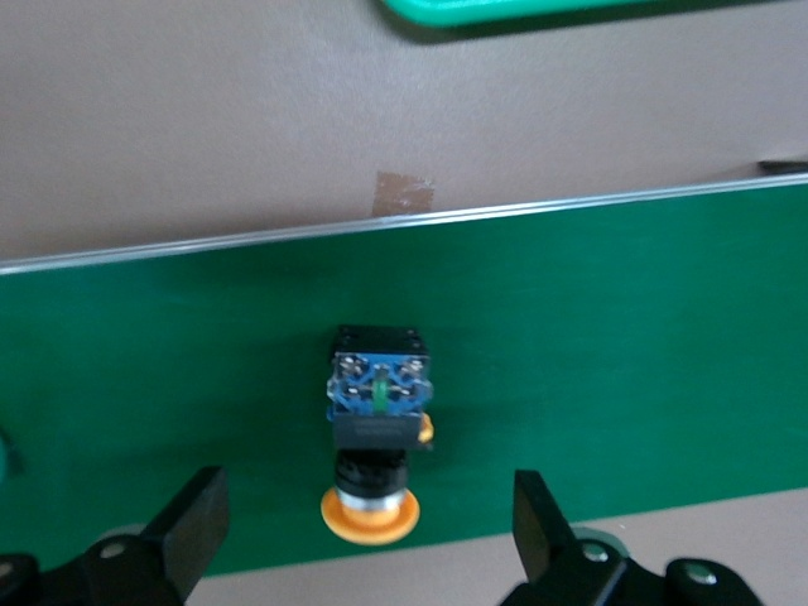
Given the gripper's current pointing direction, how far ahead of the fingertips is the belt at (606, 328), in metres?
Approximately 0.042m.

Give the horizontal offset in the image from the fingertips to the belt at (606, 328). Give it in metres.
0.093m to the right, roughly.

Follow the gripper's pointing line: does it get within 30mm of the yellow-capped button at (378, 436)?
yep

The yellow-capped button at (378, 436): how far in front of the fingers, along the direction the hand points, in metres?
0.005m along the approach axis.

